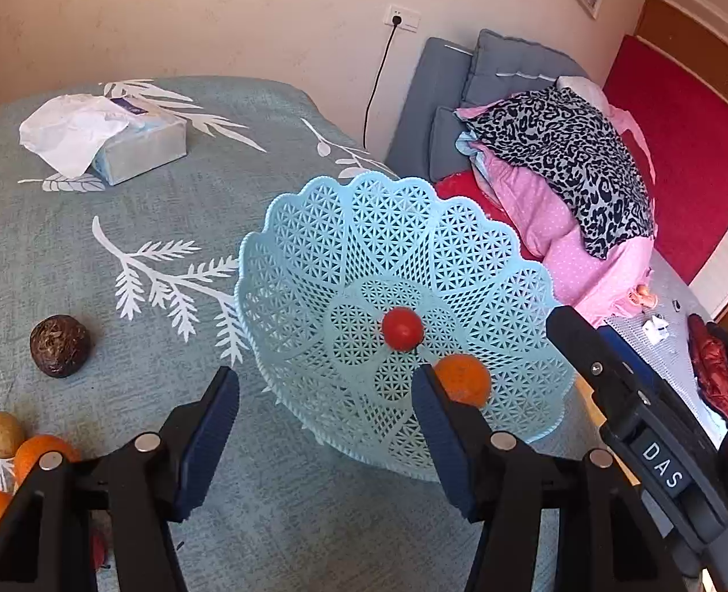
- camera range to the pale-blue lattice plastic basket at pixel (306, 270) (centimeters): 23.8
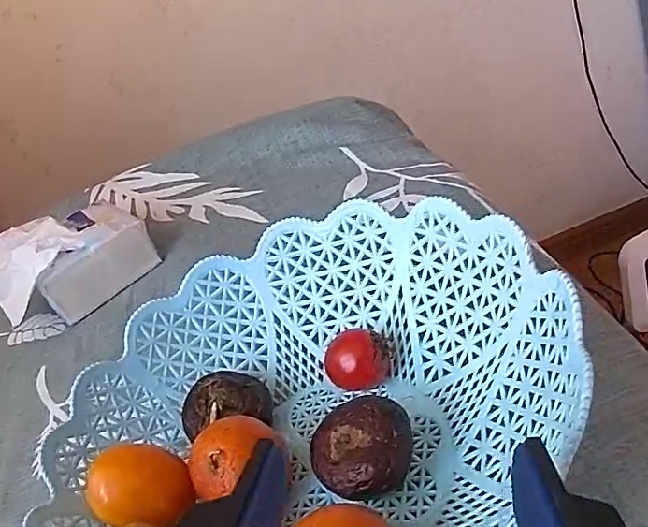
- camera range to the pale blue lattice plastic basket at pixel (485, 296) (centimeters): 21.5
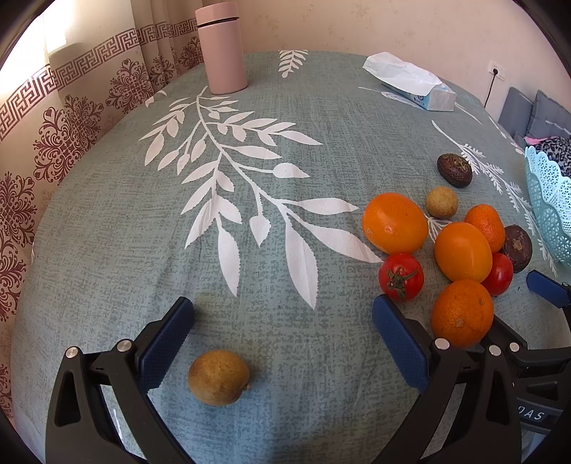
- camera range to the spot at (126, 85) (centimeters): 29.2
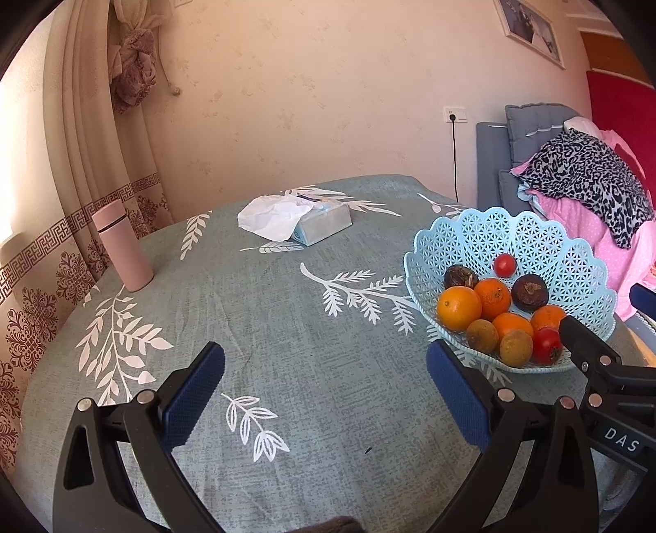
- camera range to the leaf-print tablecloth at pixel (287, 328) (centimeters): 24.3
